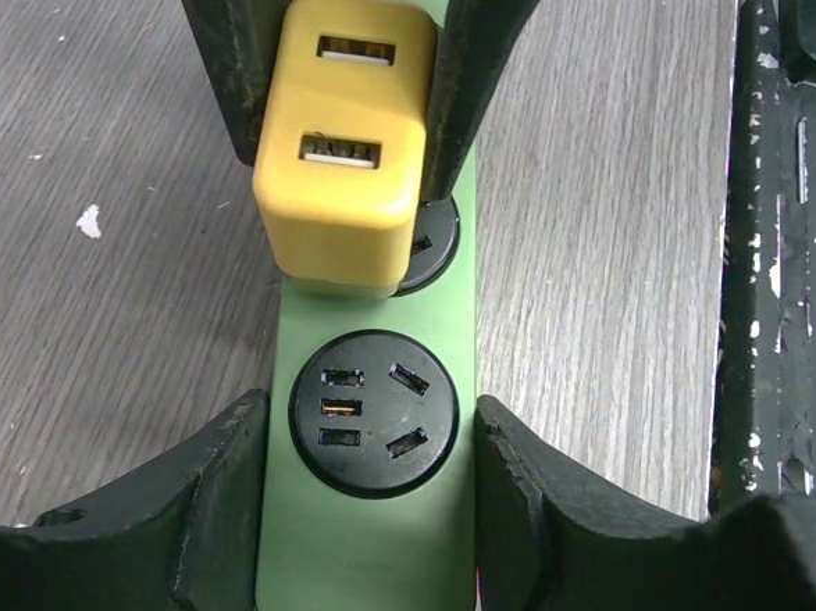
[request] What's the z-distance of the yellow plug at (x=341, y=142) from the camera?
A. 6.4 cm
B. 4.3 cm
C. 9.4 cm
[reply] C. 9.4 cm
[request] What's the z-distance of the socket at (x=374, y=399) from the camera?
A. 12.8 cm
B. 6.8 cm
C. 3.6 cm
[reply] A. 12.8 cm
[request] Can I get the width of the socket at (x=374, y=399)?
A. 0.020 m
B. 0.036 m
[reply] B. 0.036 m
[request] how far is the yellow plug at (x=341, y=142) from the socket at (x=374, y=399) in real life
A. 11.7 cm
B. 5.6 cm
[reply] B. 5.6 cm
